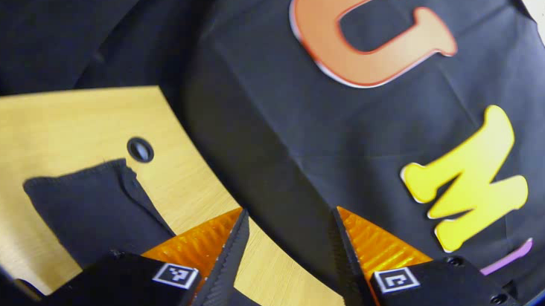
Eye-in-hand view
pixel (268, 35) vs pixel (367, 203), which is further away
Reply in plain English.
Pixel (367, 203) is deeper.
What is the distance between the camera and pixel (296, 261)? A rough figure will do. Reply in plain English.
The camera is 62 centimetres from pixel (296, 261).
What is the distance between the camera and pixel (424, 30)? A rough figure will do. Reply in plain English.
Roughly 34 centimetres.
Distance of pixel (397, 98) from the lens? A rough figure will do. Reply in plain English.
Its depth is about 39 centimetres.
Between pixel (335, 200) and pixel (155, 200), which is further from where the shot was taken? Reply in plain English.
Pixel (335, 200), by depth.
